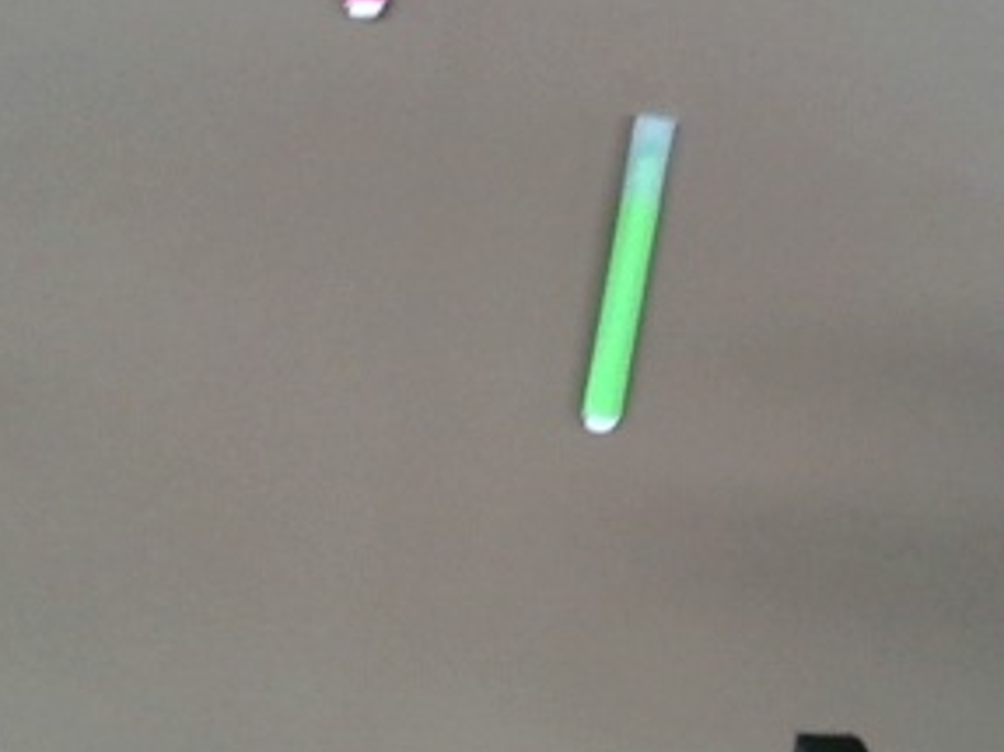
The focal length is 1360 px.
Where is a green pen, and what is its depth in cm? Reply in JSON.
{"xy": [655, 131], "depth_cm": 54.7}
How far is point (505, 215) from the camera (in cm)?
56.2
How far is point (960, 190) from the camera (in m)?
0.554
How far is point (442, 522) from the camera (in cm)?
59.2
